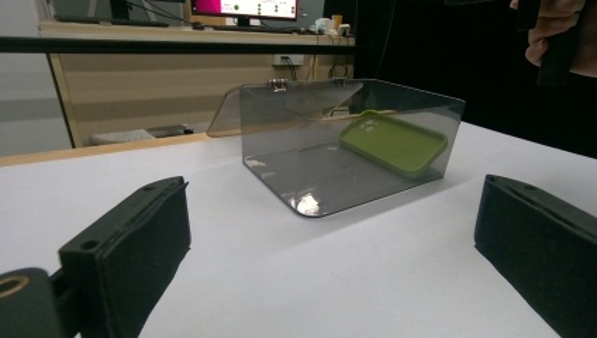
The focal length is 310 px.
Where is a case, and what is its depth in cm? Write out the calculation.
Position in the image: (394, 141)
Opposite edges: (385, 165), (400, 121)
Apparent size = √((400 − 385)² + (165 − 121)²) = 46 px
True size ≈ 4.7 cm
Distance from the camera = focal length × true size ÷ apparent size = 310 × 4.7 ÷ 46 = 31.7 cm
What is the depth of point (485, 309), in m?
0.207
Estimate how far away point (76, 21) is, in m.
1.210
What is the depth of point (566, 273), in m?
0.063
